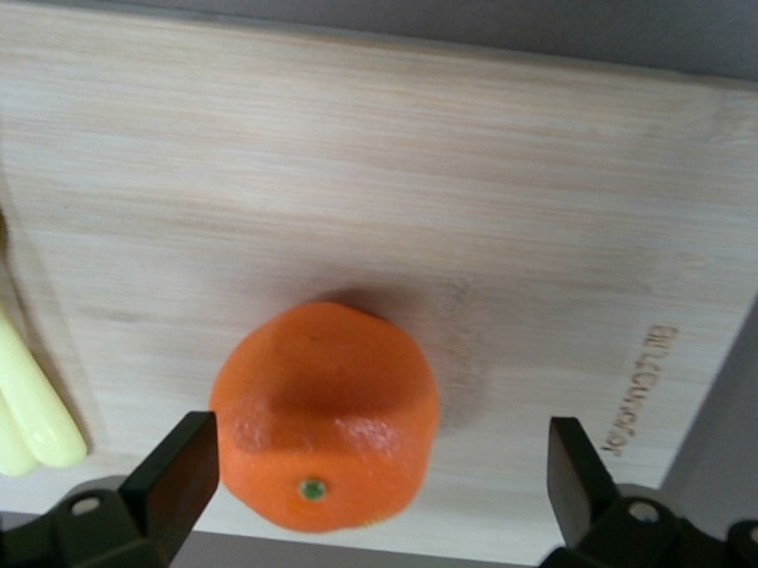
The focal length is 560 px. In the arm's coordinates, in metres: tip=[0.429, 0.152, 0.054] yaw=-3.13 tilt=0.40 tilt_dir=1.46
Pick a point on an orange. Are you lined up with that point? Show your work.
Orange: at (325, 403)
Spot straight below the gripper: (383, 447)
Gap right in the image ≈ -0.015 m
Gap up in the image ≈ 0.017 m
Image right, in the arm's axes = (cos(yaw), sin(yaw)) = (cos(-3.13), sin(-3.13)) = (-1.000, -0.012)
Image up, in the arm's axes = (-sin(yaw), cos(yaw)) = (0.012, -1.000)
Move = gap right * image right + gap up * image up = -0.015 * (-1.000, -0.012) + 0.017 * (0.012, -1.000) = (0.015, -0.017) m
New position = tip + move = (0.429, 0.152) + (0.015, -0.017) = (0.444, 0.135) m
Length of the move = sqrt(0.015^2 + (-0.017)^2) = 0.023 m
Lined up (within 0.02 m)? 0.023 >= 0.02, so no
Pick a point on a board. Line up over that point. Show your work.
Board: at (570, 225)
Spot straight below the gripper: (383, 447)
Gap right in the image ≈ 0.059 m
Gap up in the image ≈ 0.049 m
Image right, in the arm's axes = (cos(yaw), sin(yaw)) = (cos(-3.13), sin(-3.13)) = (-1.000, -0.012)
Image up, in the arm's axes = (-sin(yaw), cos(yaw)) = (0.012, -1.000)
Move = gap right * image right + gap up * image up = 0.059 * (-1.000, -0.012) + 0.049 * (0.012, -1.000) = (-0.058, -0.050) m
New position = tip + move = (0.429, 0.152) + (-0.058, -0.050) = (0.371, 0.102) m
Length of the move = sqrt((-0.058)^2 + (-0.050)^2) = 0.077 m
Lined up to begin with (within 0.02 m)? 0.077 >= 0.02, so no
